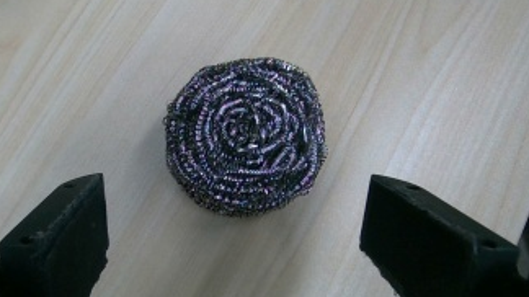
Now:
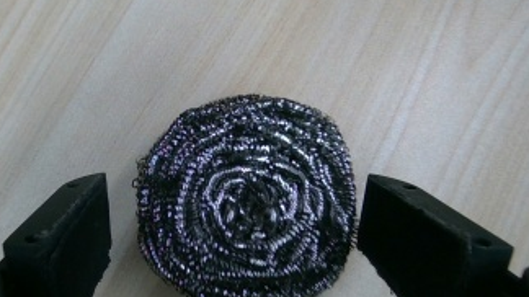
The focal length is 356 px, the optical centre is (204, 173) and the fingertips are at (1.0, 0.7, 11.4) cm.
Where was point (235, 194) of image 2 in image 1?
[237, 118]
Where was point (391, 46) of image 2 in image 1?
[360, 40]
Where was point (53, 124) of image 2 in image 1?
[99, 92]
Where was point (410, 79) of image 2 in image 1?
[376, 64]
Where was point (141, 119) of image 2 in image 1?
[167, 89]
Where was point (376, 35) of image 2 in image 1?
[349, 31]
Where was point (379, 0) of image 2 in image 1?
[352, 6]
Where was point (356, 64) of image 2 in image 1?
[334, 52]
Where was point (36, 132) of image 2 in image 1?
[86, 98]
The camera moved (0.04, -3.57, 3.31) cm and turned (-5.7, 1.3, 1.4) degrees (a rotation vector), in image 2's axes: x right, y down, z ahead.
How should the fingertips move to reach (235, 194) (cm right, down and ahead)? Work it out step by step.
In image 1: (237, 118)
Lens distortion: small
With the camera's turn undone = (237, 118) rotated by (5.7, -1.3, -1.4) degrees = (228, 80)
Disparity in y = 80 - 194 = -114 px
Pixels from centre = 80 - 173 = -93 px
Depth = (focal length * move down - pixels from centre * move ahead) / disparity = (356 * (-3.57) - (-93) * 3.31) / (-114) = (-1270.92 - (-307.83)) / (-114) = -963.09 / (-114) = 8.4 cm
Right of the camera = (x - centre x) * depth / focal length = (235 - 204) * 8.4 / 356 = 0.7 cm
Down from the camera = (y - centre y) * depth / focal length = (194 - 173) * 8.4 / 356 = 0.5 cm
Offset = (right, down, depth) - fingertips = (0.7, 0.5, 8.4) - (1.0, 0.7, 11.4) = (-0.3, -0.2, -3.0) cm
If I closed now, would that point be between the fingertips? maybe
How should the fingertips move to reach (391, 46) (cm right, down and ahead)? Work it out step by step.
In image 1: (360, 40)
Lens distortion: small
With the camera's turn undone = (360, 40) rotated by (5.7, -1.3, -1.4) degrees = (353, -4)
Disparity in y = -4 - 46 = -50 px
Pixels from centre = -4 - 173 = -177 px
Depth = (focal length * move down - pixels from centre * move ahead) / disparity = (356 * (-3.57) - (-177) * 3.31) / (-50) = (-1270.92 - (-585.87)) / (-50) = -685.05 / (-50) = 13.7 cm
Right of the camera = (x - centre x) * depth / focal length = (391 - 204) * 13.7 / 356 = 7.2 cm
Down from the camera = (y - centre y) * depth / focal length = (46 - 173) * 13.7 / 356 = -4.9 cm
Offset = (right, down, depth) - fingertips = (7.2, -4.9, 13.7) - (1.0, 0.7, 11.4) = (6.2, -5.6, 2.3) cm
If I closed now, would that point be between the fingertips? no
